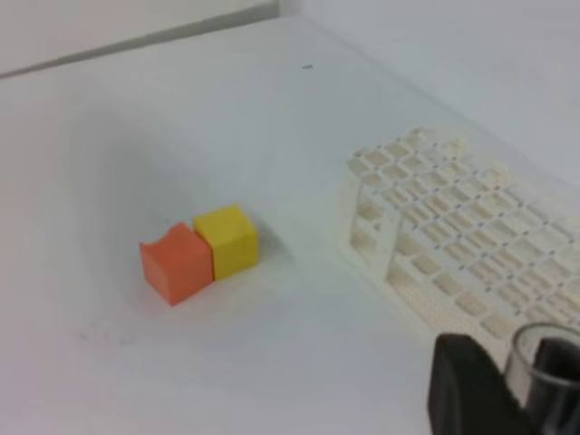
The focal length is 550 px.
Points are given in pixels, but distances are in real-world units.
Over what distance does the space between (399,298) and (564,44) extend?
0.259m

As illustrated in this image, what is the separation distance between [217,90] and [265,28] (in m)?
0.163

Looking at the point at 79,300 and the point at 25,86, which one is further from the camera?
the point at 25,86

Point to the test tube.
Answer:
(546, 366)

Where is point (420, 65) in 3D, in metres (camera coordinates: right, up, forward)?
(0.150, 0.179, 0.589)

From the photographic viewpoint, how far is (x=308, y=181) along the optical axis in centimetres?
48.3

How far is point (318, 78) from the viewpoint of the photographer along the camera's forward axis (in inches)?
24.26

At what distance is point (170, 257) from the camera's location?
368 mm

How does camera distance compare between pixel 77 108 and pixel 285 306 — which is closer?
pixel 285 306

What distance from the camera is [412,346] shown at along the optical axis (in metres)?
0.361

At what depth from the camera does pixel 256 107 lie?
1.867ft

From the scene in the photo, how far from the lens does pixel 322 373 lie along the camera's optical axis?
345 millimetres

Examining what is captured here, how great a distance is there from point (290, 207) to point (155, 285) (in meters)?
0.134

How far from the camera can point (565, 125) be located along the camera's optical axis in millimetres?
479

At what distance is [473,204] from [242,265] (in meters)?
0.165

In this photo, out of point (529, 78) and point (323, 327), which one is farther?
point (529, 78)

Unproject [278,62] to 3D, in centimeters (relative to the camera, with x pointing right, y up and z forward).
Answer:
(-0.2, 19.9, 64.1)

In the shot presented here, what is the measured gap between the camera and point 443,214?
1.171ft
